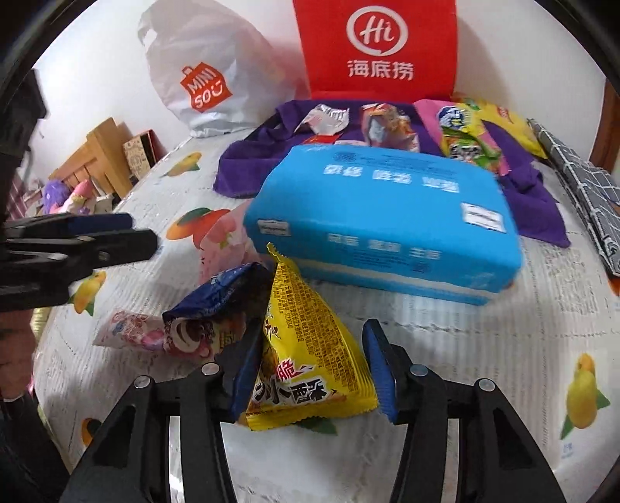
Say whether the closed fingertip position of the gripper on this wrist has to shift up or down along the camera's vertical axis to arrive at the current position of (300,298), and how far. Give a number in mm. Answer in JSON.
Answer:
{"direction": "up", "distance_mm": 21}

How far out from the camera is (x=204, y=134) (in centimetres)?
37.1

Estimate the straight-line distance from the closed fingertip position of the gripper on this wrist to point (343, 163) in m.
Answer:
0.097

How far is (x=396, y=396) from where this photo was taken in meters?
0.067

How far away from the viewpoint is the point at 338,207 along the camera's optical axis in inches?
4.56

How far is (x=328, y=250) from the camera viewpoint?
12.5 centimetres

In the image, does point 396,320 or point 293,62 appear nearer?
point 396,320

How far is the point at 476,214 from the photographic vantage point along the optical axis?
0.331ft

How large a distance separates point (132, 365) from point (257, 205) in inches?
5.88

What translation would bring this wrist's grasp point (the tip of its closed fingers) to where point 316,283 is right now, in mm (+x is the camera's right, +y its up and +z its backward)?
(0, 23, -27)

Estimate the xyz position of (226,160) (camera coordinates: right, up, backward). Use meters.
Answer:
(-0.088, 0.102, -0.210)

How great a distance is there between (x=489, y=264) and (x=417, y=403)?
0.075 meters

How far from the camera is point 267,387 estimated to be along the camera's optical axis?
0.302 ft

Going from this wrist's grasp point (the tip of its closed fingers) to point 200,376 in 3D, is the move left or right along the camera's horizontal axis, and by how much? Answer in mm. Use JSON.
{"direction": "left", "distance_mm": 41}

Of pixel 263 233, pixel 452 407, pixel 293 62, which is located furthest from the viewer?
pixel 293 62

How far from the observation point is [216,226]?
0.141m

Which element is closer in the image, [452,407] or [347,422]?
[452,407]

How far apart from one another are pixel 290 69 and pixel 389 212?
1.245 ft

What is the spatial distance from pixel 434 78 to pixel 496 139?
120 millimetres

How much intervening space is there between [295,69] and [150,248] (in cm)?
39.7

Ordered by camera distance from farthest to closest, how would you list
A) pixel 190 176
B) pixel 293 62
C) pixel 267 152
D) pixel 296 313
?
pixel 293 62
pixel 190 176
pixel 267 152
pixel 296 313

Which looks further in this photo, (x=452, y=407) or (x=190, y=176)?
(x=190, y=176)

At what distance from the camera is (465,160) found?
0.169 metres

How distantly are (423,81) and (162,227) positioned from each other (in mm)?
389

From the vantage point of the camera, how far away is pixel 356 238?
0.111m

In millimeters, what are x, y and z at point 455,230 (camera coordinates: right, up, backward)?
(67, 15, -99)

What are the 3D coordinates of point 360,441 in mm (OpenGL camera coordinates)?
(23, -91, -95)
